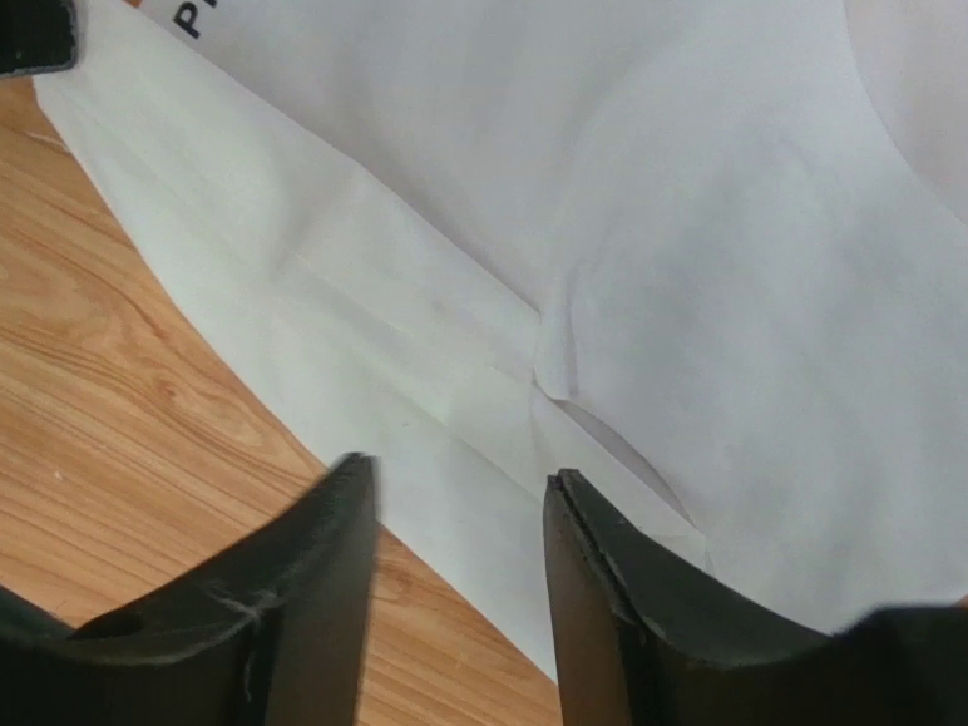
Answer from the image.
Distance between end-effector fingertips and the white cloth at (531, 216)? 6.3 cm
